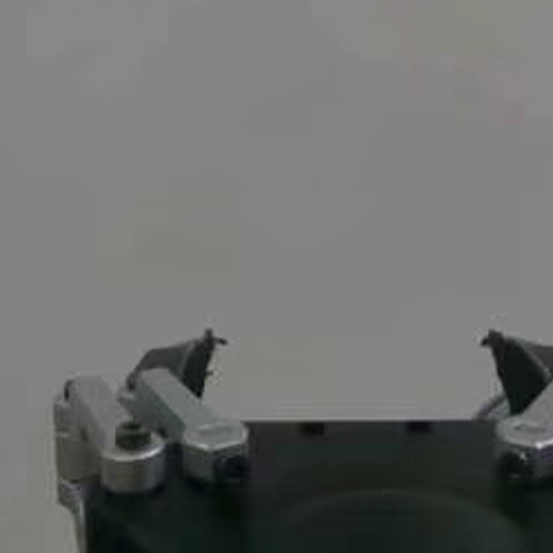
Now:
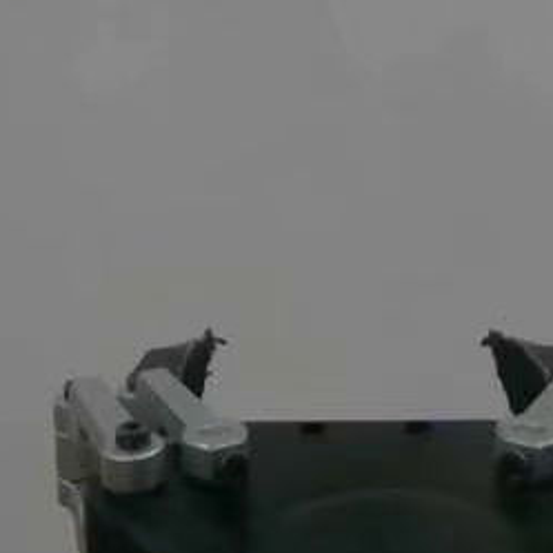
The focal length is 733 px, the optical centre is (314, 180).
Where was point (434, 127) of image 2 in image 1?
[399, 88]
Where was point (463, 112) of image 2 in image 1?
[428, 72]
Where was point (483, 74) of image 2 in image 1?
[448, 34]
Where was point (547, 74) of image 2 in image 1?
[513, 34]
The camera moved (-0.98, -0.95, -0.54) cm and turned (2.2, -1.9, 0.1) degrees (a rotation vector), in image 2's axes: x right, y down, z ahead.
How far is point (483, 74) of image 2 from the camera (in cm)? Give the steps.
Match in image 1: (448, 34)
Lens distortion: small
Corrected for the turn = (448, 34) rotated by (-2.2, 1.9, -0.1) degrees = (472, 62)
Shift in y = 62 - 74 = -12 px
Pixels from centre = 62 - 180 = -118 px
Depth = (focal length * move down - pixels from centre * move ahead) / shift = (733 * (-0.95) - (-118) * (-0.54)) / (-12) = (-696.35 - 63.72) / (-12) = -760.07 / (-12) = 63.3 cm
